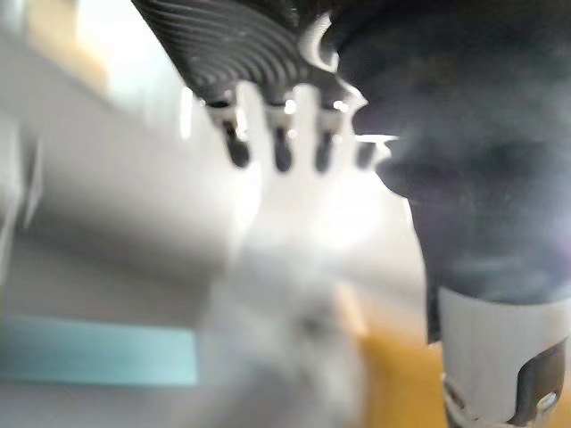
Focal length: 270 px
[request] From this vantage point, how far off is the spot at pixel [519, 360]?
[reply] 7.5 cm.
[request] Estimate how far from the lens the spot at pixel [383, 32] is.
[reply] 5.4 cm.
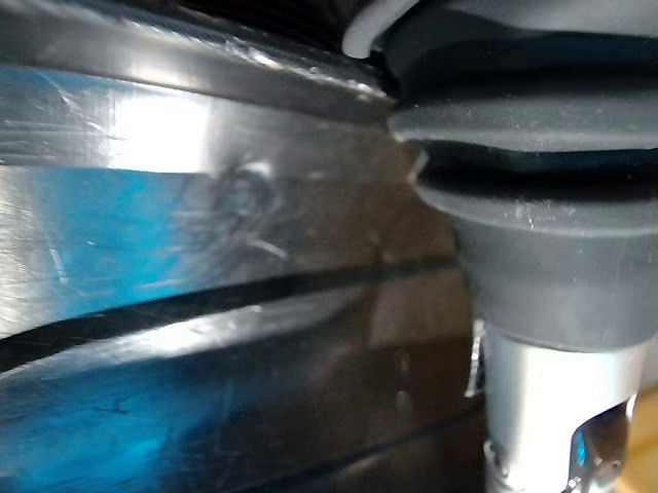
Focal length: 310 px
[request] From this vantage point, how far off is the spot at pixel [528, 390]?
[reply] 12.0 cm.
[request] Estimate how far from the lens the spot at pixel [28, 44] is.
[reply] 8.0 cm.
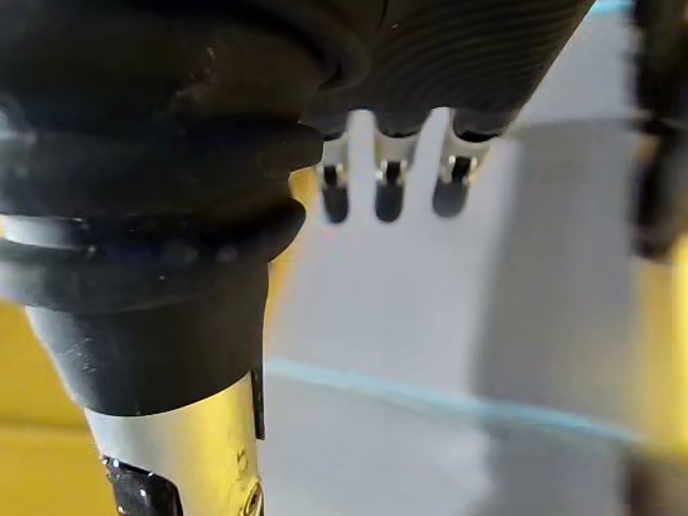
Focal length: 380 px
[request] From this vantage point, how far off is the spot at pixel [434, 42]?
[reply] 7.7 cm.
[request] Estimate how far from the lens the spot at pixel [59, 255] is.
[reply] 6.1 cm.
